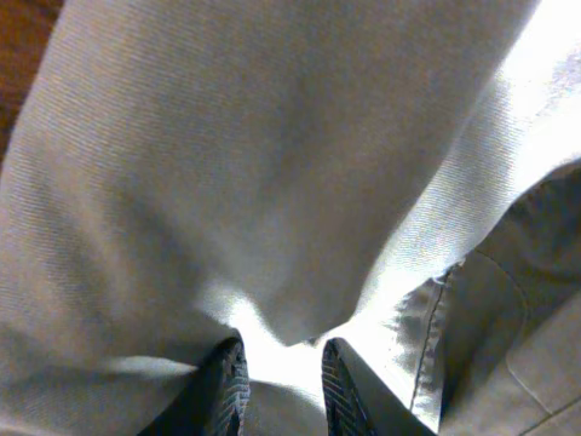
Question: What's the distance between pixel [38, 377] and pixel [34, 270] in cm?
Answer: 2.7 cm

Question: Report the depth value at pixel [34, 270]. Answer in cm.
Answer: 7.5 cm

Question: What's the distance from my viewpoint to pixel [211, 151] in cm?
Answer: 7.6 cm

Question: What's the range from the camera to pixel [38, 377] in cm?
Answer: 8.4 cm

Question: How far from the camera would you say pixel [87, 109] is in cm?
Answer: 6.6 cm

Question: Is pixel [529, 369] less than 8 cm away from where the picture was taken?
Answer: No

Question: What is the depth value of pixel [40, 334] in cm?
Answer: 8.0 cm

